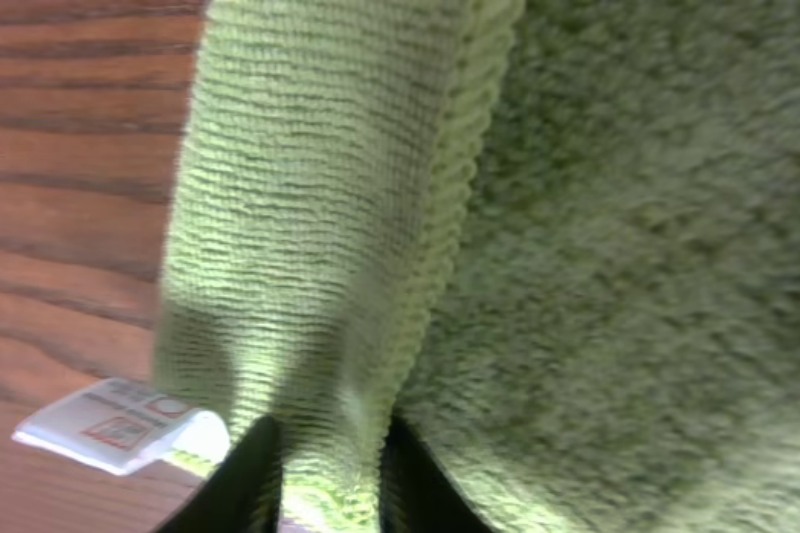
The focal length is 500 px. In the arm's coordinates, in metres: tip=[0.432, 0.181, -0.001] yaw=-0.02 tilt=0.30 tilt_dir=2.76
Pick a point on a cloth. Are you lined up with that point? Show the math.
Cloth: at (602, 387)
Spot straight below the gripper: (328, 451)
Offset right in the image ≈ 0.046 m
Offset up in the image ≈ 0.019 m
Image right, in the arm's axes = (cos(yaw), sin(yaw)) = (cos(-0.02), sin(-0.02)) = (1.000, -0.020)
Image up, in the arm's axes = (-sin(yaw), cos(yaw)) = (0.020, 1.000)
Move = offset right × image right + offset up × image up = 0.046 × (1.000, -0.020) + 0.019 × (0.020, 1.000) = (0.046, 0.018) m
New position = tip + move = (0.432, 0.181) + (0.046, 0.018) = (0.478, 0.199) m
Distance to move = √(0.046² + 0.018²) = 0.049 m
Lined up (within 0.02 m)? 0.049 ≥ 0.02, so no
